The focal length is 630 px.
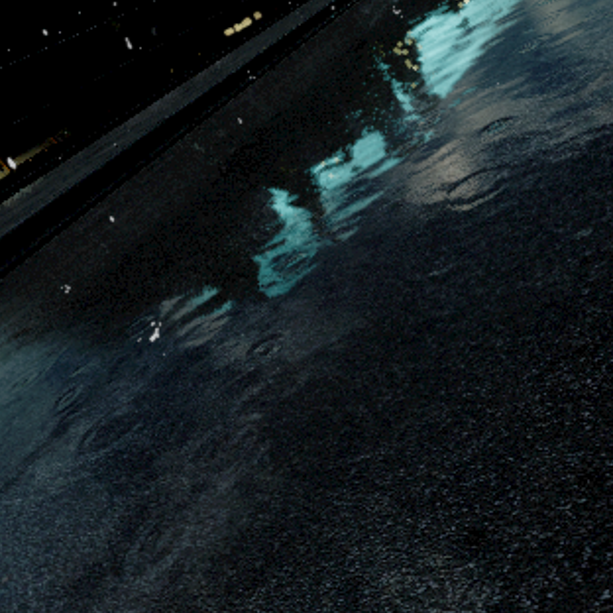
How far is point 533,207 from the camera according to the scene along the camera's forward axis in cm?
215

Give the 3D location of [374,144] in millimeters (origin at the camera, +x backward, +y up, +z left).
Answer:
(-4000, 1009, -455)

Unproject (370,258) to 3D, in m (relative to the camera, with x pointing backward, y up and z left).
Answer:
(-2.56, 0.19, -0.28)

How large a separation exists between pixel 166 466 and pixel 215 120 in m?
8.31

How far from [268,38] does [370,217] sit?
15.0 m

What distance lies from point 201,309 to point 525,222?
1.66 metres

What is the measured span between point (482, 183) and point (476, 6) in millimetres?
4639

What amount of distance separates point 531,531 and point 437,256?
130 centimetres

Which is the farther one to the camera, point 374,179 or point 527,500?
point 374,179

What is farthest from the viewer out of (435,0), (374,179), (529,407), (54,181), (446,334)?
(54,181)

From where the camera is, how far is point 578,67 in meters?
3.13

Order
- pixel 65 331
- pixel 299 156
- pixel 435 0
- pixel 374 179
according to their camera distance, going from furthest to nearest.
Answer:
pixel 435 0 → pixel 299 156 → pixel 65 331 → pixel 374 179

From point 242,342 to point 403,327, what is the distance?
807 mm

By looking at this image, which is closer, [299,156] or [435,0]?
[299,156]

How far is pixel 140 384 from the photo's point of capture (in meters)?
2.78

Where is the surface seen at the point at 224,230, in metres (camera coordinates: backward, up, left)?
(-4.16, 0.47, 0.47)

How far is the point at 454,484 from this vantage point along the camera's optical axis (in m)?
1.30

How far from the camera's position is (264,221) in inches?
152

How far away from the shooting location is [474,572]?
3.60 ft

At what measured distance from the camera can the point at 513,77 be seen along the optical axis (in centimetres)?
360

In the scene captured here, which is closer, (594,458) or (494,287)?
(594,458)

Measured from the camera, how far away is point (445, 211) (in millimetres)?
2545

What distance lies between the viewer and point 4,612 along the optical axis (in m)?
1.90
